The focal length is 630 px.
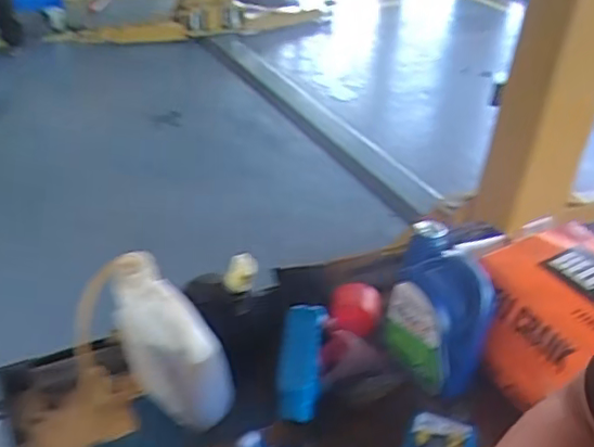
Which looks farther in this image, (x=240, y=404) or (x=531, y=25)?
(x=531, y=25)

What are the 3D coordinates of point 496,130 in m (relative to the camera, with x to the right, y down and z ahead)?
(0.610, -0.283, 1.911)

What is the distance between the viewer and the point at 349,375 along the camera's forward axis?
796 millimetres

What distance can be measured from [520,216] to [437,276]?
1.440 m

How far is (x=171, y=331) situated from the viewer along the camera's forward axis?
0.687 m

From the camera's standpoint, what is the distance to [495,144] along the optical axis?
6.266 feet

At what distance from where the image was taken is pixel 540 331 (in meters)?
0.738

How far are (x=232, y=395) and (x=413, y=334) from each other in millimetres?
242

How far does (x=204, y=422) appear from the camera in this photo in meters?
0.739

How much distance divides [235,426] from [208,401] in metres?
0.064

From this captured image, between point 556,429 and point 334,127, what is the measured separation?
2442mm

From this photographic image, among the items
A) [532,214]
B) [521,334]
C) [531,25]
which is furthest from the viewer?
[532,214]

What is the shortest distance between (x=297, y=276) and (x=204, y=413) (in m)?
0.242

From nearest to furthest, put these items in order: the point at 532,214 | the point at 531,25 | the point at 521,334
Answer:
the point at 521,334 < the point at 531,25 < the point at 532,214

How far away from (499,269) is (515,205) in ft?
4.352

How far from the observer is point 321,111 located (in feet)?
9.602

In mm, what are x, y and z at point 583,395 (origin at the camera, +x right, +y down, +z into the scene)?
(198, 119, 433)

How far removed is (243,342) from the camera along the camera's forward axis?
754 mm

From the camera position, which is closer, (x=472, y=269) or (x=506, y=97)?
(x=472, y=269)

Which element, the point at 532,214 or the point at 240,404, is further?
the point at 532,214

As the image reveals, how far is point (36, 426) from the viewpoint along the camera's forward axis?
0.744m

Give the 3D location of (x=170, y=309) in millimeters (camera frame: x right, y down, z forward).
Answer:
(-134, 92, 666)

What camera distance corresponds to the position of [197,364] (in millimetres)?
678
